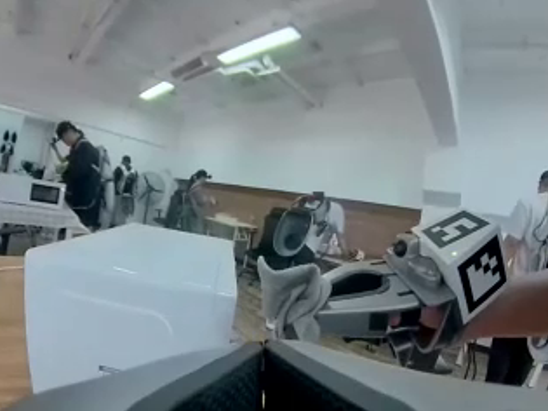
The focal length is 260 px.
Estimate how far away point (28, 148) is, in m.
4.604
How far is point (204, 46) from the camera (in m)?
3.640
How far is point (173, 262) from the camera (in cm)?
43.9
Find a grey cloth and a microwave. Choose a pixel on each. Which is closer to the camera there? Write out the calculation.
Grey cloth: pixel (294, 293), depth ≈ 20.9 cm
Microwave: pixel (20, 185), depth ≈ 187.6 cm
Compare the depths: 20.9 < 187.6
Answer: grey cloth
